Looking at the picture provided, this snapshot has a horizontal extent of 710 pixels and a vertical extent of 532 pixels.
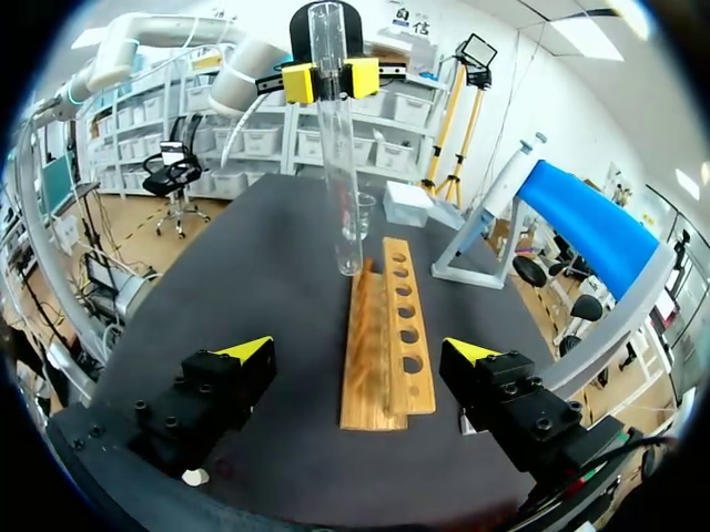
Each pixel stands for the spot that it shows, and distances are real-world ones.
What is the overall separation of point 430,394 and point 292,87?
0.768 ft

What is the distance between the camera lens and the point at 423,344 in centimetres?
19.6

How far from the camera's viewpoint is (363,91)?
106mm

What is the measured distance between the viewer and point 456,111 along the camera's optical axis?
1820mm

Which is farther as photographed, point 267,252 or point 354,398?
point 267,252

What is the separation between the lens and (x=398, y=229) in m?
0.544

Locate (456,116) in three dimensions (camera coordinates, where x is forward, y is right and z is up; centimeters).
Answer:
(185.6, 95.5, 139.6)

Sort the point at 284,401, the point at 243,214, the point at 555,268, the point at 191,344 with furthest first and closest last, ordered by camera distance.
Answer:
1. the point at 555,268
2. the point at 243,214
3. the point at 191,344
4. the point at 284,401

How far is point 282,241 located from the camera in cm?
43.1

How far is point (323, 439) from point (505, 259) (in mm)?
421

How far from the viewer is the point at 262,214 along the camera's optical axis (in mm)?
499

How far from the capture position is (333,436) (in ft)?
0.601

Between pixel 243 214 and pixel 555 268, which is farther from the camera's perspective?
pixel 555 268

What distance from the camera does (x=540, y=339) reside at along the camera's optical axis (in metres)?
0.318

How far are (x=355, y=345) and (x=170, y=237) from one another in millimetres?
1986

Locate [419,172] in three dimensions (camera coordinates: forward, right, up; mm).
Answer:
(1981, 549, 785)

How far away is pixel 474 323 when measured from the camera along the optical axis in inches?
13.35

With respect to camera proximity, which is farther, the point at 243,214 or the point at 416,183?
the point at 416,183

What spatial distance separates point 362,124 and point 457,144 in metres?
0.991

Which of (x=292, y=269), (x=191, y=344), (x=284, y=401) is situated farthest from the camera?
(x=292, y=269)

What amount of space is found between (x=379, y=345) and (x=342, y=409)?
0.093m

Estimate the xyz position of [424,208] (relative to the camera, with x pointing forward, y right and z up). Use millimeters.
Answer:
(543, 156, 120)

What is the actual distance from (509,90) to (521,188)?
8.308ft
